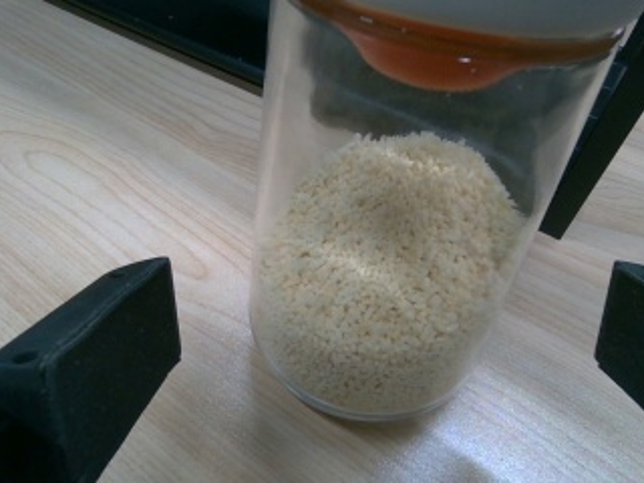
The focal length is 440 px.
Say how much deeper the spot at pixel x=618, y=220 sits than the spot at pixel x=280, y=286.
~9.5 cm
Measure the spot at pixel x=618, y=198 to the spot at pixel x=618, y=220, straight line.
~2.0 cm
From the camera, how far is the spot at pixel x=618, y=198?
~21.9 cm
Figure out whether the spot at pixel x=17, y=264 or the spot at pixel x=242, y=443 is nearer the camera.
The spot at pixel x=242, y=443
